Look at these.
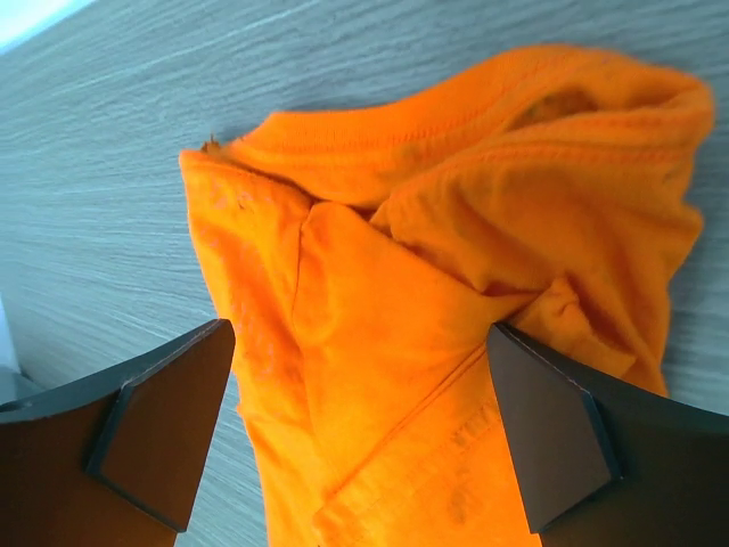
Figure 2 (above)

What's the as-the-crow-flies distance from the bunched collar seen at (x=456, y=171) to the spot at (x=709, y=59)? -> 6.5 cm
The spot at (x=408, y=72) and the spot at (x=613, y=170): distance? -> 8.1 cm
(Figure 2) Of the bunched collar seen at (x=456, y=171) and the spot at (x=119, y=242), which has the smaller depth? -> the bunched collar seen at (x=456, y=171)
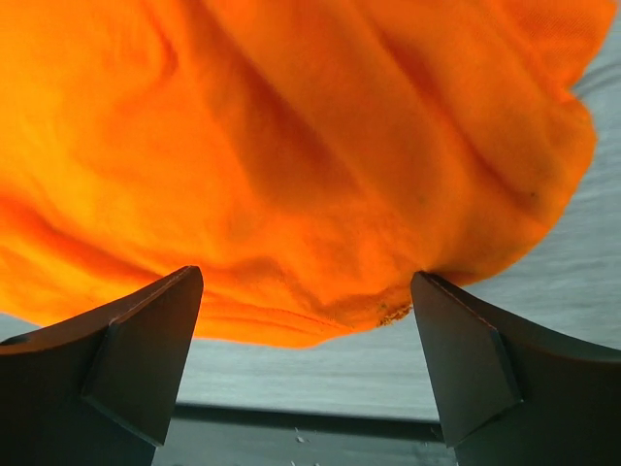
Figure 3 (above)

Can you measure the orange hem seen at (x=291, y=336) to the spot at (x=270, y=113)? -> 10.6 cm
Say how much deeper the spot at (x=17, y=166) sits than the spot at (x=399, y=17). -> 7.4 cm
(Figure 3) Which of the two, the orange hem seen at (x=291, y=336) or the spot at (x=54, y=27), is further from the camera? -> the orange hem seen at (x=291, y=336)
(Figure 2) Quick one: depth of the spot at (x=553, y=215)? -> 12.0 cm
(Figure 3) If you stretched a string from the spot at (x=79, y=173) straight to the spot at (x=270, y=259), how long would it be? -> 9.6 cm
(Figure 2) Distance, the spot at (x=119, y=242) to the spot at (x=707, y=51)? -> 34.7 cm
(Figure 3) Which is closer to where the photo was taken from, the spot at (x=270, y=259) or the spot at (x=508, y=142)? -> the spot at (x=508, y=142)
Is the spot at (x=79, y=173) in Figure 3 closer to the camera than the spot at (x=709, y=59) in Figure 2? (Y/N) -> N
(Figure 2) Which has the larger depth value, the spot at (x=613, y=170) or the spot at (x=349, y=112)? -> the spot at (x=349, y=112)
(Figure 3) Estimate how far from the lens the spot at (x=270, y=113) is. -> 13.5 cm
